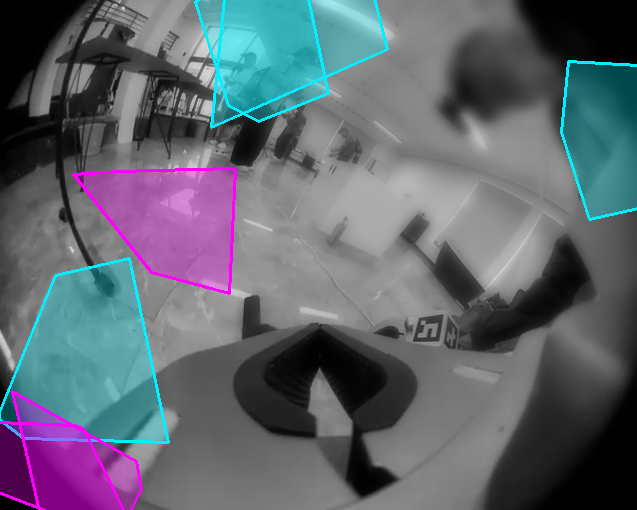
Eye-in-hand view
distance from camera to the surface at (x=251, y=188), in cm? 120.0 cm.
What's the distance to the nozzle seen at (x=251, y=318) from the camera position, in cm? 38.0 cm.
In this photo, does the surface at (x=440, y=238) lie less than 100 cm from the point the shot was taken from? No.
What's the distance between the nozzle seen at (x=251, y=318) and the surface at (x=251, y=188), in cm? 118.6 cm.
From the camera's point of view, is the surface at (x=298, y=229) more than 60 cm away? Yes.
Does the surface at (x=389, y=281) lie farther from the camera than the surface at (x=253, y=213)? Yes.
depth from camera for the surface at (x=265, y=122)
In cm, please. 121.2 cm.
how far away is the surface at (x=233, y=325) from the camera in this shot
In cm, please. 36.9 cm.
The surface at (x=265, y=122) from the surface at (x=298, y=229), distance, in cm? 128.2 cm.
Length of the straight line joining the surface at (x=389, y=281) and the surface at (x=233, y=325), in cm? 112.8 cm.
